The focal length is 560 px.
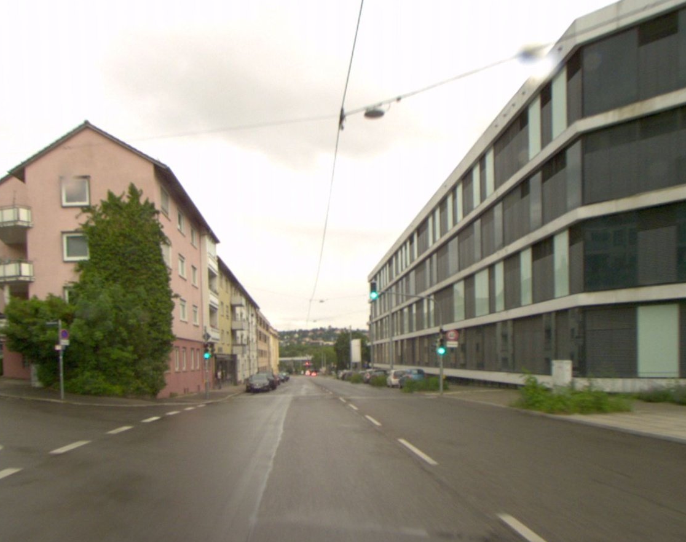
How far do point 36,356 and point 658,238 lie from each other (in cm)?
2743

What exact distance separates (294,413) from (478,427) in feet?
23.8

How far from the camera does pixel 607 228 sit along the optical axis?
24.5 metres

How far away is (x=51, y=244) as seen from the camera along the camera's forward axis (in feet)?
93.0

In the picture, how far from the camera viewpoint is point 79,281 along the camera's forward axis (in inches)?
1111

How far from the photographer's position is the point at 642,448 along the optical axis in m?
10.6

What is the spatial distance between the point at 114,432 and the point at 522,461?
9.54 m

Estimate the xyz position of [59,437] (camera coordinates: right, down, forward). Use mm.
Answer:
(-6604, 3805, 11988)

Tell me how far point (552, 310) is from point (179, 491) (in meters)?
23.4

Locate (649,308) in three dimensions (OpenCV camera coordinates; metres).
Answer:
(11.85, 1.63, 23.12)

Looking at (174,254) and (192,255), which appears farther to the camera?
(192,255)

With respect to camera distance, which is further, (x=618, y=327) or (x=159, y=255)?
(x=159, y=255)

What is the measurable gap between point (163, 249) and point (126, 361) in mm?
6341

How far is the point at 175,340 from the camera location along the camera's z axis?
91.3 ft

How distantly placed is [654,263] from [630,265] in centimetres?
83

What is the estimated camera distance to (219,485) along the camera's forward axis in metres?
7.31

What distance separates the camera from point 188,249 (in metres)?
36.9

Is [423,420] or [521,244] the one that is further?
[521,244]

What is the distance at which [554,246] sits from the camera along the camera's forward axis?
28039 mm

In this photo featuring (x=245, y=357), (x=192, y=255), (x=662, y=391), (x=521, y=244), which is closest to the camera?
(x=662, y=391)

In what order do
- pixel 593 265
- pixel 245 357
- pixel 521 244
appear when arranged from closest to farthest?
pixel 593 265, pixel 521 244, pixel 245 357

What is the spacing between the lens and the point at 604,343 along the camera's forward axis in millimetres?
23946

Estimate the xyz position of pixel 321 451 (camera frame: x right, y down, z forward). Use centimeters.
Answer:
(-45, 345, 1032)
